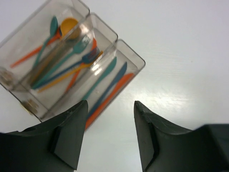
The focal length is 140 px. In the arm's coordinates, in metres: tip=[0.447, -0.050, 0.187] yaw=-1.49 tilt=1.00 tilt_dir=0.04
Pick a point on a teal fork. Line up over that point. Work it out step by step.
Teal fork: at (77, 46)
Where the gripper would land: (109, 103)
Offset right in the picture ≈ -0.076 m
Offset up in the picture ≈ 0.138 m
Picture right, in the arm's axes = (cos(yaw), sin(yaw)) = (cos(-1.49), sin(-1.49)) = (0.081, -0.997)
Picture up, in the arm's axes = (-sin(yaw), cos(yaw)) = (0.997, 0.081)
Move = offset right × picture right + offset up × picture up = -0.076 × (0.081, -0.997) + 0.138 × (0.997, 0.081) = (0.131, 0.087) m
New position = tip + move = (0.447, -0.050) + (0.131, 0.087) = (0.578, 0.037) m
Distance to move = √(0.131² + 0.087²) = 0.157 m
Lined up to begin with (within 0.02 m)? 0.157 ≥ 0.02, so no
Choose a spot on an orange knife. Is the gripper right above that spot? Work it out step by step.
Orange knife: at (114, 89)
Where the gripper would land: (109, 103)
Offset right in the picture ≈ 0.013 m
Offset up in the picture ≈ 0.034 m
Picture right, in the arm's axes = (cos(yaw), sin(yaw)) = (cos(-1.49), sin(-1.49)) = (0.081, -0.997)
Picture up, in the arm's axes = (-sin(yaw), cos(yaw)) = (0.997, 0.081)
Move = offset right × picture right + offset up × picture up = 0.013 × (0.081, -0.997) + 0.034 × (0.997, 0.081) = (0.035, -0.010) m
New position = tip + move = (0.447, -0.050) + (0.035, -0.010) = (0.482, -0.060) m
Distance to move = √(0.035² + (-0.010)²) = 0.036 m
Lined up (within 0.02 m)? 0.036 ≥ 0.02, so no
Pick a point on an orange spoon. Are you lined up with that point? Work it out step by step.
Orange spoon: at (25, 57)
Where the gripper would land: (109, 103)
Offset right in the picture ≈ -0.196 m
Offset up in the picture ≈ 0.110 m
Picture right, in the arm's axes = (cos(yaw), sin(yaw)) = (cos(-1.49), sin(-1.49)) = (0.081, -0.997)
Picture up, in the arm's axes = (-sin(yaw), cos(yaw)) = (0.997, 0.081)
Move = offset right × picture right + offset up × picture up = -0.196 × (0.081, -0.997) + 0.110 × (0.997, 0.081) = (0.094, 0.204) m
New position = tip + move = (0.447, -0.050) + (0.094, 0.204) = (0.541, 0.154) m
Distance to move = √(0.094² + 0.204²) = 0.225 m
Lined up (within 0.02 m)? 0.225 ≥ 0.02, so no
